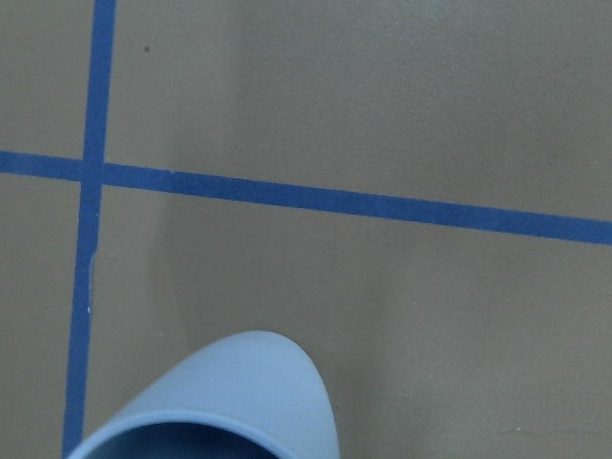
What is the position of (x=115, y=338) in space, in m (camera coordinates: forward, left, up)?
(0.232, 0.090, -0.052)

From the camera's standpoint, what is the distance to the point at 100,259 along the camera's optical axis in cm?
22.9

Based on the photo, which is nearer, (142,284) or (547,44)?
(547,44)

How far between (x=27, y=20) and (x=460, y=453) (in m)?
0.277

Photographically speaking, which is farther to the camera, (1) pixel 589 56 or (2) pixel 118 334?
(2) pixel 118 334

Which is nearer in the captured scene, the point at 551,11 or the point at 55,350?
the point at 551,11

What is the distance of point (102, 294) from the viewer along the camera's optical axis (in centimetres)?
23.1

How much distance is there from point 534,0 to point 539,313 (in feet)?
0.434

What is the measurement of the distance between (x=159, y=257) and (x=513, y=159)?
0.532 feet

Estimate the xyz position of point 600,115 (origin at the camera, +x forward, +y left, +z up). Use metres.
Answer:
(0.205, -0.123, 0.047)

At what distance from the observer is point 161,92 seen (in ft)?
0.716

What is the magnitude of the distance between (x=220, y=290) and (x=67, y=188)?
85 mm

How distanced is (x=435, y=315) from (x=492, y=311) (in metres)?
0.025

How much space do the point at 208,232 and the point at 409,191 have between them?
3.59 inches

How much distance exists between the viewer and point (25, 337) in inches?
9.28

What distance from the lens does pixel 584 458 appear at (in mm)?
221

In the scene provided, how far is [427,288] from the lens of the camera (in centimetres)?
21.8

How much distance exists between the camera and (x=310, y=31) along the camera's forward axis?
0.210m

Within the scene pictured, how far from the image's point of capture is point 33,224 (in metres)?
0.229

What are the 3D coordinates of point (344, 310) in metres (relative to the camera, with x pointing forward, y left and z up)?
(0.222, -0.017, -0.036)

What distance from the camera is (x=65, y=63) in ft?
0.722
